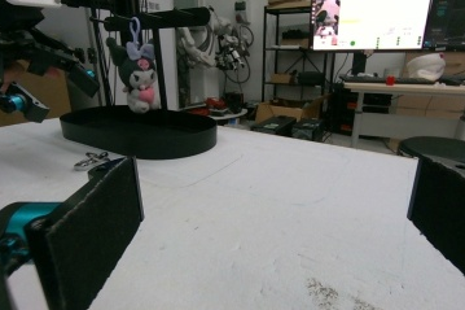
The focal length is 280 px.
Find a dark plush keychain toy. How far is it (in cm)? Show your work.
Position in the image: (132, 57)
Opposite edges: (119, 72), (153, 60)
Size in pixels = sqrt((153 - 119)**2 + (72 - 60)**2) = 36 px
Actual size ~ 6.0 cm
Distance = focal length * actual size / size in pixels = 280 * 6.0 / 36 = 46.7 cm
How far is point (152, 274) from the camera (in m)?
0.18
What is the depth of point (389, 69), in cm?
162.6
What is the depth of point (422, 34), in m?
1.45
